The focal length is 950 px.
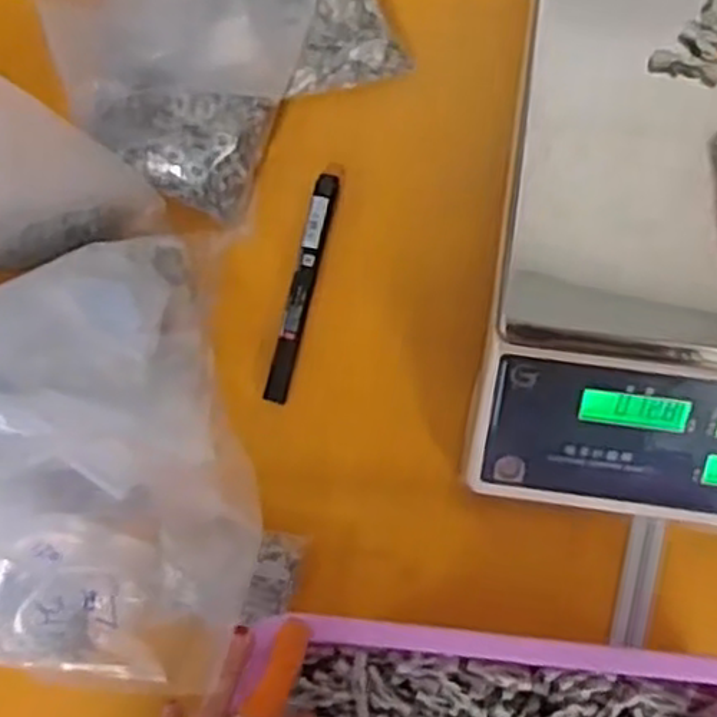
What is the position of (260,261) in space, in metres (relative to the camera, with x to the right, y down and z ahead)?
(-0.062, -0.061, 0.598)

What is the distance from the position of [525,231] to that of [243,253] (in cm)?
19.5

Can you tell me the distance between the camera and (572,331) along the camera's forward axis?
487mm

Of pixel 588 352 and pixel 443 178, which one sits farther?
pixel 443 178

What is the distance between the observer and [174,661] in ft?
1.928

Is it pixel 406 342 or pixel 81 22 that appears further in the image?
pixel 406 342

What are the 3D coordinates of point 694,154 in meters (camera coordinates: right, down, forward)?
(0.169, -0.103, 0.482)

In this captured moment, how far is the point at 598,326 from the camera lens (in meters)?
0.487

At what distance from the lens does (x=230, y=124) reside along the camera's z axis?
558mm

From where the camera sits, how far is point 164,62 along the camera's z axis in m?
0.546

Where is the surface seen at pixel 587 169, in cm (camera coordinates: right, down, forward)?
(11.5, -9.5, 48.0)

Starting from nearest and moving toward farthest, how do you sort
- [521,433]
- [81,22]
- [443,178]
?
1. [81,22]
2. [521,433]
3. [443,178]

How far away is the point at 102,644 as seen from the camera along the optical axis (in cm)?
58.3

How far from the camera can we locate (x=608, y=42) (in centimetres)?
48.2

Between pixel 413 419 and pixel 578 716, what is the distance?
0.195m

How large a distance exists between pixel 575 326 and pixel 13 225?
32.1 cm

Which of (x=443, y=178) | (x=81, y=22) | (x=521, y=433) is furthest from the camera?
(x=443, y=178)

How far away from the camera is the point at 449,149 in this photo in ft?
1.917

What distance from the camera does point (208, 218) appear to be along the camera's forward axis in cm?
58.1

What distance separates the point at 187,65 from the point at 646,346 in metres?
0.302

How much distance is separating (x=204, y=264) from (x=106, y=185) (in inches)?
2.90

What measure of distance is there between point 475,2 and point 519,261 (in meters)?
0.192

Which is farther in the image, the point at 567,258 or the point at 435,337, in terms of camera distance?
the point at 435,337
